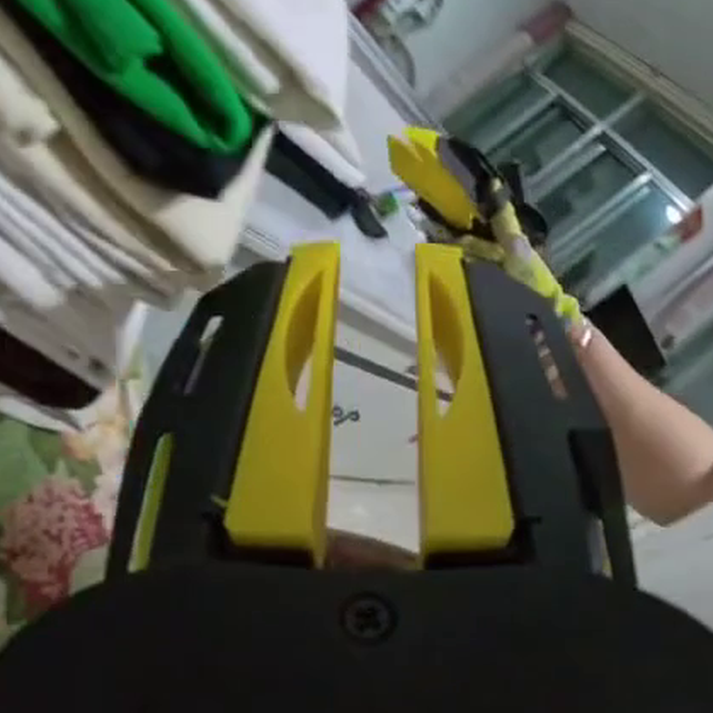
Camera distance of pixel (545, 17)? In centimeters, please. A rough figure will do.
Somewhere near 346 cm.
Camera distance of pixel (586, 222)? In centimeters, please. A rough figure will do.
Somewhere near 340 cm.
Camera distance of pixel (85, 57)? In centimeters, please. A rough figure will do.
Somewhere near 11 cm.
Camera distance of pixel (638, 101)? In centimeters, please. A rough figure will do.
Somewhere near 307 cm.
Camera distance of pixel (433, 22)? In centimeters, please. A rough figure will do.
Somewhere near 343 cm.
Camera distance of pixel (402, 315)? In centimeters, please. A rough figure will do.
Somewhere near 97 cm.
